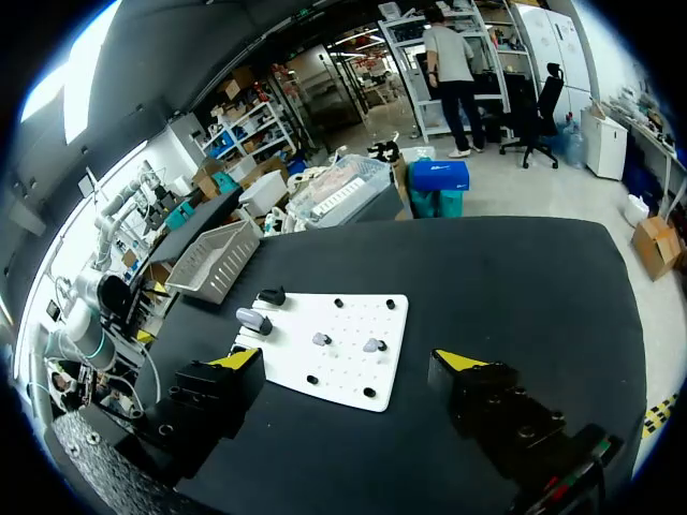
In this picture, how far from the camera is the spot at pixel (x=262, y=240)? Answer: Along the camera's viewing axis, the spot at pixel (x=262, y=240) is 617 millimetres out.
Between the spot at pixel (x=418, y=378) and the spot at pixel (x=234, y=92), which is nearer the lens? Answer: In the comparison between the spot at pixel (x=234, y=92) and the spot at pixel (x=418, y=378), the closer to the camera is the spot at pixel (x=418, y=378).
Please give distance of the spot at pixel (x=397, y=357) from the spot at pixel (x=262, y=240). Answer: In the real scene, the spot at pixel (x=397, y=357) and the spot at pixel (x=262, y=240) are separated by 512 millimetres, point to point.
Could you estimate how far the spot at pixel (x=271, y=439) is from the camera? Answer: The spot at pixel (x=271, y=439) sits 235 millimetres from the camera.
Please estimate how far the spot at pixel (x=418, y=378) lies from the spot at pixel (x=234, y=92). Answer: A straight line from the spot at pixel (x=418, y=378) to the spot at pixel (x=234, y=92) would be 4098 millimetres long.
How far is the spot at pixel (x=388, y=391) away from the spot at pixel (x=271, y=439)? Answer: From the spot at pixel (x=388, y=391) to the spot at pixel (x=271, y=439) it is 180 millimetres.
